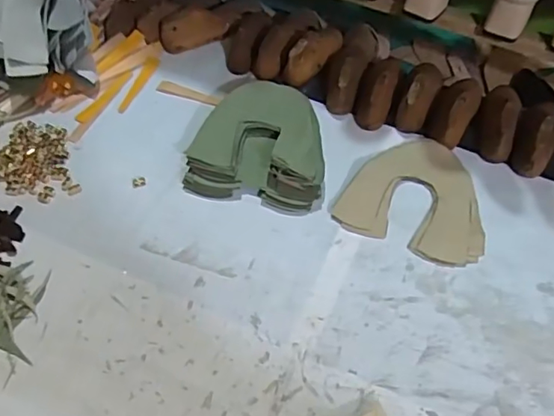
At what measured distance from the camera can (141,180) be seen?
709mm

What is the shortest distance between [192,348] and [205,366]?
0.082 ft

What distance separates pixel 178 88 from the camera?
81.9 centimetres

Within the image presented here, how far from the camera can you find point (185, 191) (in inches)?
27.65

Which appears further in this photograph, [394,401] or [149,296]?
[149,296]

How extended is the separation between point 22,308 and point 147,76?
15.74 inches

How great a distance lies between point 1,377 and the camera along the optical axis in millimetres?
554

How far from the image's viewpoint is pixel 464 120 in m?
0.736

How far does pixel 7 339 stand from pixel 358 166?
0.466 meters

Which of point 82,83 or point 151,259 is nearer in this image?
point 151,259

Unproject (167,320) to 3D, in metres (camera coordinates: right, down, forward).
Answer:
(-0.121, 0.124, 0.599)

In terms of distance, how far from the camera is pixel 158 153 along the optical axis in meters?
0.744

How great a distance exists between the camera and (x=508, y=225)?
67.1 cm

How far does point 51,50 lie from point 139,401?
495 millimetres

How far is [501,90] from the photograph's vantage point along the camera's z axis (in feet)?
2.488

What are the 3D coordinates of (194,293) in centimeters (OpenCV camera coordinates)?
(-9.4, 9.7, 61.8)

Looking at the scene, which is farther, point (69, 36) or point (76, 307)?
point (69, 36)

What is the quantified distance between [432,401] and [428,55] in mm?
722

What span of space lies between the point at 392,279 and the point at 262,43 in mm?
403

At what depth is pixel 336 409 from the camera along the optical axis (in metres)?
0.547

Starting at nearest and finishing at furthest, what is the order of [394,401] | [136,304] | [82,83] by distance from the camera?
[394,401] → [136,304] → [82,83]

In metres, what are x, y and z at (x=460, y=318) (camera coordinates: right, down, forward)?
(0.200, 0.120, 0.608)

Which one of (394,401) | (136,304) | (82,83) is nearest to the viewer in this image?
(394,401)
